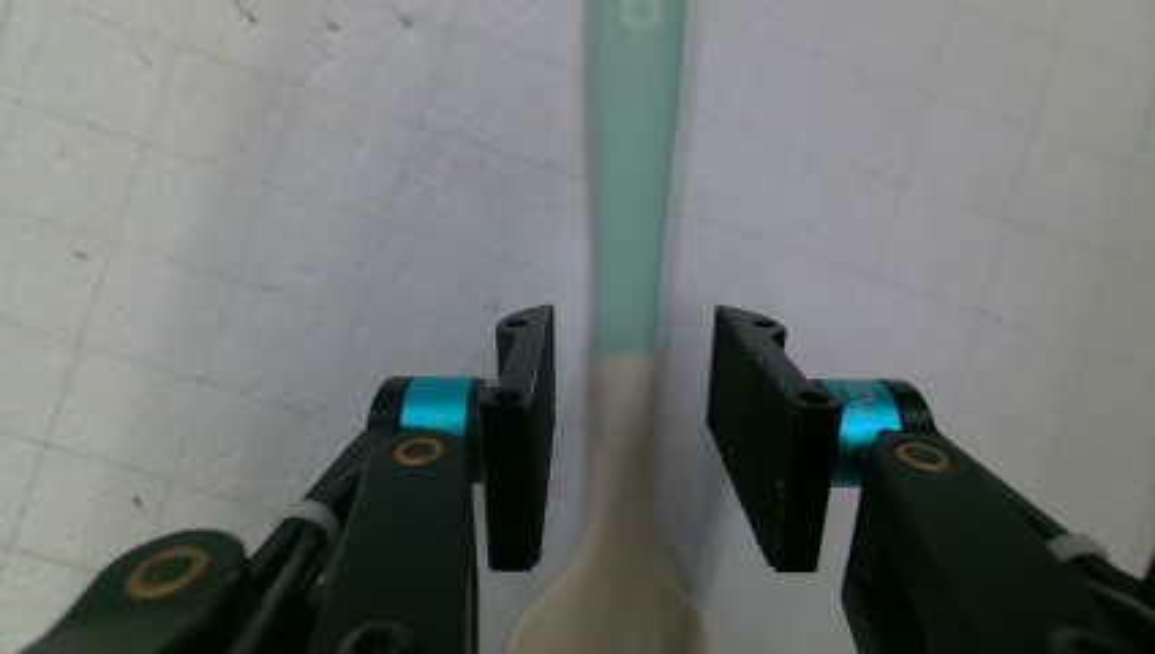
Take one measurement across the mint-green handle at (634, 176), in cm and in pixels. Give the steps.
Real size: about 1.5 cm
Opposite edges: (595, 175), (668, 177)
Size in the image = sqrt((668 - 595)^2 + (177 - 175)^2) = 73 px
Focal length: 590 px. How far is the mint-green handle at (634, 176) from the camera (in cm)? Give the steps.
Distance from the camera = focal length * real size / size in the image = 590 * 1.5 / 73 = 12.1 cm
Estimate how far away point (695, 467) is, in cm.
11.8
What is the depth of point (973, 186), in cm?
12.2
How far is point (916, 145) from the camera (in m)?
0.121
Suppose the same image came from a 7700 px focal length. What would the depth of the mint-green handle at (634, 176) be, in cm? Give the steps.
Distance from the camera = focal length * real size / size in the image = 7700 * 1.5 / 73 = 158.2 cm
